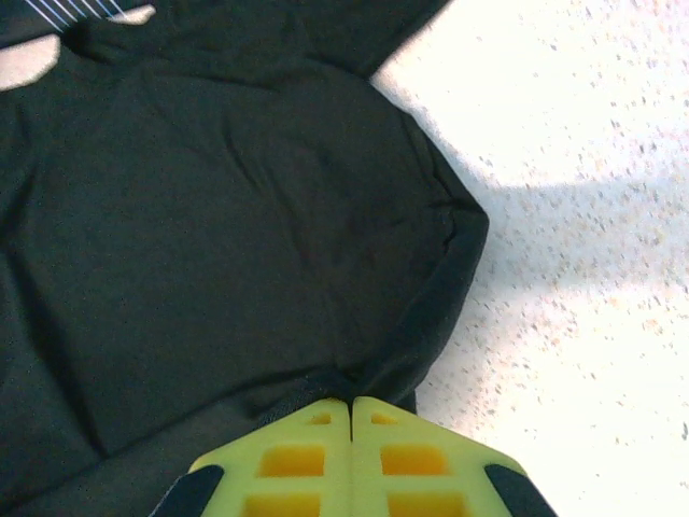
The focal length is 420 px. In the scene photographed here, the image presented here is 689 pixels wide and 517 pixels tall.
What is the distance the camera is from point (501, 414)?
0.808ft

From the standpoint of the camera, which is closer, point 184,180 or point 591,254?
point 591,254

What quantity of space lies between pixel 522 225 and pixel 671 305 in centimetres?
9.3

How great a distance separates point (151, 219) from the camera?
382mm

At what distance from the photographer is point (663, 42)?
0.946ft

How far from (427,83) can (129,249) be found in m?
0.30

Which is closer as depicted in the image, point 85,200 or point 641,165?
point 641,165

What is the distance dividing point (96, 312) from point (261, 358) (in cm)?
17.0

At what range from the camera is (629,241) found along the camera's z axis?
254mm

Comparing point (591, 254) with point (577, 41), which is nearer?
point (591, 254)

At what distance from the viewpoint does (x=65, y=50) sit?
0.48 metres

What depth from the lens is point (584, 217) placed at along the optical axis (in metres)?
0.27

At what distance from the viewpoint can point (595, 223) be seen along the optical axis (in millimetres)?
264

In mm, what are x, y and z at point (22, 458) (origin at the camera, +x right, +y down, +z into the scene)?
(-262, 158, 338)

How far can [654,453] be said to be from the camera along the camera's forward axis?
217 millimetres

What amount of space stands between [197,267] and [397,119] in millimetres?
201

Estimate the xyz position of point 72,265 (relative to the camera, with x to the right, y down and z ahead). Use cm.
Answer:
(-25.6, 0.2, 39.2)

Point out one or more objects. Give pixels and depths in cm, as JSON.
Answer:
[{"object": "black t-shirt", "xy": [216, 215], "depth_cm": 35.9}, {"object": "speckled table", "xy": [581, 270], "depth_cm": 25.7}]
